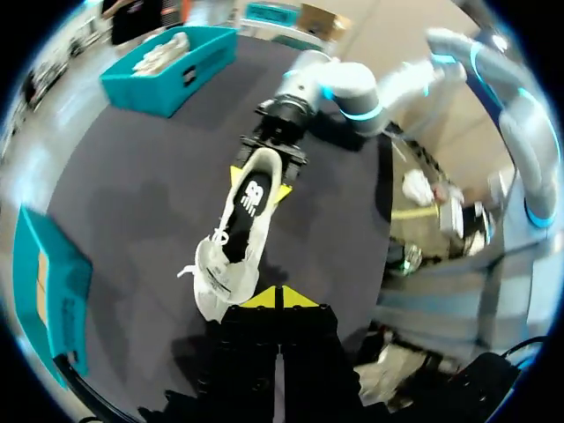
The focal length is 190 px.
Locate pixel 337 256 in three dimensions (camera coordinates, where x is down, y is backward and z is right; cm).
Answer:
(8.6, -37.4, 12.0)

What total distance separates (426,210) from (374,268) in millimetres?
1847

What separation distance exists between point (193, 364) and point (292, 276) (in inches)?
10.94

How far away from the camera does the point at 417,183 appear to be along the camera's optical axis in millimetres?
1439

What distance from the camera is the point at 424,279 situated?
53.0 cm

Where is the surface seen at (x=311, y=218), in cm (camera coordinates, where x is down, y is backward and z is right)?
(0.5, -38.4, 6.5)

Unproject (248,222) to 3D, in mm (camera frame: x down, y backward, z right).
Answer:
(12, -333, -58)

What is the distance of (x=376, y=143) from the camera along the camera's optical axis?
50.8cm

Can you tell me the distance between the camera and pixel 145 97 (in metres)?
0.299

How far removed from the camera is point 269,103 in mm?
342

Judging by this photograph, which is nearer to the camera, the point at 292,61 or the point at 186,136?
the point at 186,136

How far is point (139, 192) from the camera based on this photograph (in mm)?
312

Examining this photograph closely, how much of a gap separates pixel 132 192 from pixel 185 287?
0.234 meters

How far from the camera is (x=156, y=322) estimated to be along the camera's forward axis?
10.06 inches

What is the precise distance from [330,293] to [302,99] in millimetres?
386

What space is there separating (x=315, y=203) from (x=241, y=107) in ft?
1.045

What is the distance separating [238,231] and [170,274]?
157 millimetres

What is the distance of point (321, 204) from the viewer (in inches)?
15.68

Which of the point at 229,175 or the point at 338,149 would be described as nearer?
the point at 229,175

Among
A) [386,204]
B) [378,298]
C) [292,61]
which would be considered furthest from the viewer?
[378,298]

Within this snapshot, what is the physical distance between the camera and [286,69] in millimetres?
527

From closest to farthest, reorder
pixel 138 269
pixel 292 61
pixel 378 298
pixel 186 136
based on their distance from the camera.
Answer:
pixel 138 269, pixel 186 136, pixel 292 61, pixel 378 298

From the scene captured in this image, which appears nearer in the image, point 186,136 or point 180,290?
point 180,290
